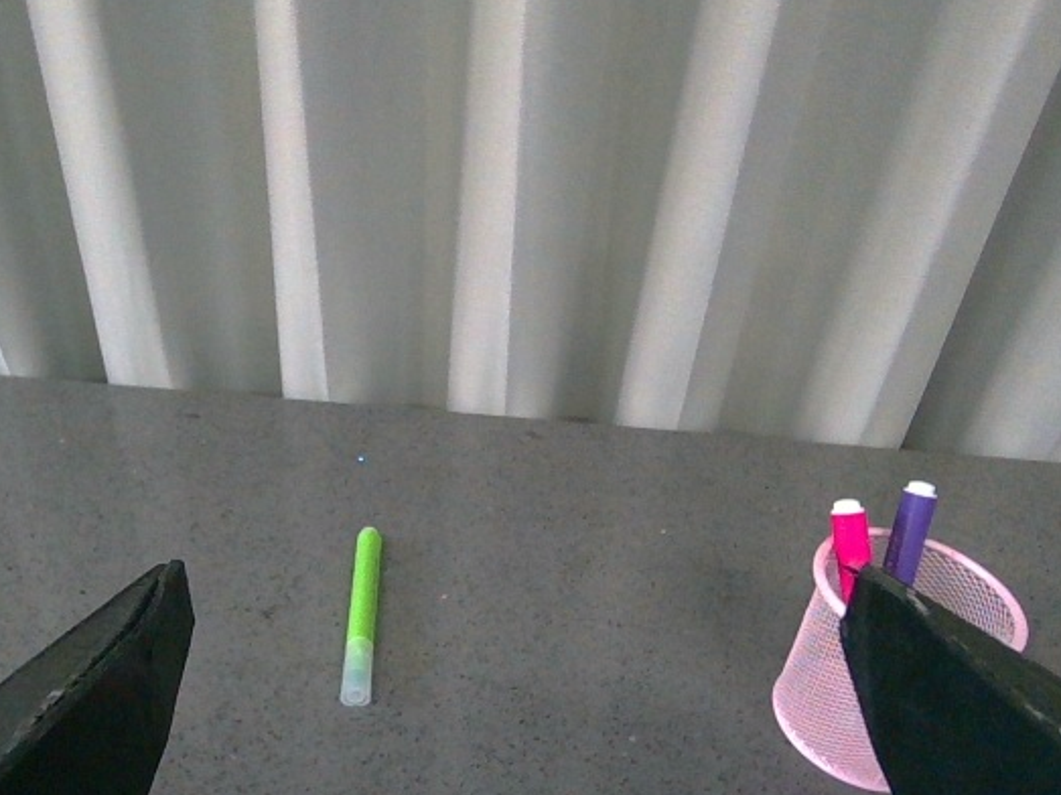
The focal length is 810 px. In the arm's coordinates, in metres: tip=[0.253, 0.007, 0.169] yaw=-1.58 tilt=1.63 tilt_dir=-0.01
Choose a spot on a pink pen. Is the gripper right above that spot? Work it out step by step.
Pink pen: pixel (853, 548)
Spot straight below the gripper: below the image
Error right in the image ≈ 0.180 m
Error up in the image ≈ 0.213 m
Image right, in the arm's axes = (cos(yaw), sin(yaw)) = (cos(-1.58), sin(-1.58)) = (-0.009, -1.000)
Image up, in the arm's axes = (-sin(yaw), cos(yaw)) = (1.000, -0.009)
Move = error right × image right + error up × image up = 0.180 × (-0.009, -1.000) + 0.213 × (1.000, -0.009) = (0.211, -0.182) m
Goal = tip + move = (0.253, 0.007) + (0.211, -0.182) = (0.464, -0.175) m
Length of the move = √(0.211² + (-0.182)²) = 0.279 m
Lined up (within 0.02 m)? 0.279 ≥ 0.02, so no
